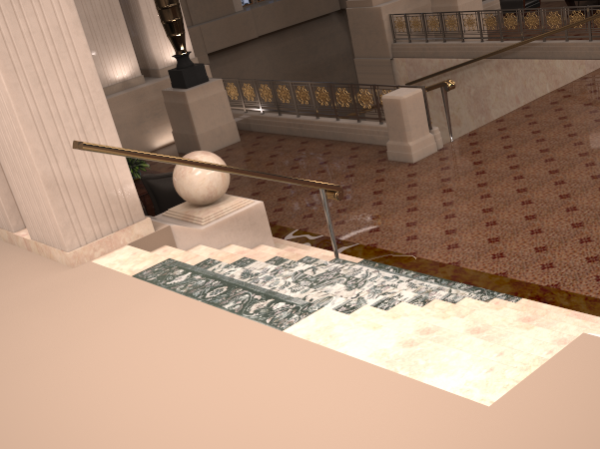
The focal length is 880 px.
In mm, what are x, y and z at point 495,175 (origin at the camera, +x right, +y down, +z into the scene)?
(2178, -553, 9736)

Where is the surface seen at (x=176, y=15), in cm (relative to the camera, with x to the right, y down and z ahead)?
(-172, -292, 1296)

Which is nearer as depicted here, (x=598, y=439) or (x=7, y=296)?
(x=598, y=439)

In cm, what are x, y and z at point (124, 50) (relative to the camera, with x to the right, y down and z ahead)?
(-266, -263, 1409)

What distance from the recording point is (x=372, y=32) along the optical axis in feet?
56.6

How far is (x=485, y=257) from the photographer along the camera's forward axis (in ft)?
25.5

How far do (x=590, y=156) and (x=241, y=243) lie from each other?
4.22 meters

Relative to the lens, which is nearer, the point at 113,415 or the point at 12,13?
the point at 113,415

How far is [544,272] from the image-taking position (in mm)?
7225

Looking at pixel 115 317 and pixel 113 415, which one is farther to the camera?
pixel 115 317

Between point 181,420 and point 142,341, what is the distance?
1.08 metres

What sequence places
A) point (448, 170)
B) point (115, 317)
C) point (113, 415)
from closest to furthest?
point (113, 415) < point (115, 317) < point (448, 170)

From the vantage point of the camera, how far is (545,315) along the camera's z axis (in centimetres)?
595

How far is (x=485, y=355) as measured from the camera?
4627 millimetres

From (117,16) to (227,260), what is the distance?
7910 mm

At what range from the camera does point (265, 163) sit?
1221cm

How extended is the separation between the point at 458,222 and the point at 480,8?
29.7 feet

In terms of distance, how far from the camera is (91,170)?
7.00m

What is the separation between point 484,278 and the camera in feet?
24.2

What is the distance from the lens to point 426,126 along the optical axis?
1087 cm

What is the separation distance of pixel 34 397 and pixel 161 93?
9673 millimetres

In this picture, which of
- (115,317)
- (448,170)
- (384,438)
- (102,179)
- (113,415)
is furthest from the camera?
(448,170)

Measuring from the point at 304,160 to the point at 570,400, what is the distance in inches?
329
